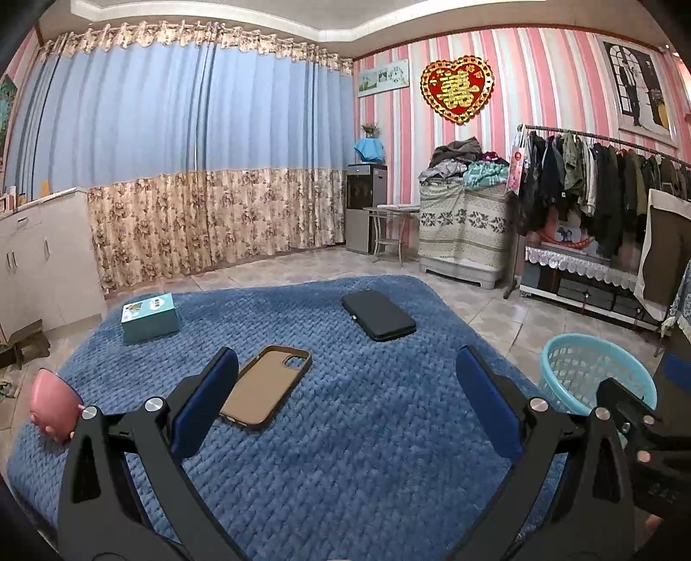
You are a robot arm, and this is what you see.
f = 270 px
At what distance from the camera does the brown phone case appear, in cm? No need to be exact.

Close to 29cm.

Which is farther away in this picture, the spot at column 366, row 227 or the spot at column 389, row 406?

The spot at column 366, row 227 is further.

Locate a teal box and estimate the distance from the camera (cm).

column 150, row 317, 36cm

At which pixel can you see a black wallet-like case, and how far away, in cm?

column 378, row 314, 46cm

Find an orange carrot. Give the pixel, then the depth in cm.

I don't see the orange carrot anywhere in the frame.

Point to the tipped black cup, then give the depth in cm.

I can't find the tipped black cup in this picture.

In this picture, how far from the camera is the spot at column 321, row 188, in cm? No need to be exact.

Estimated at 299cm.

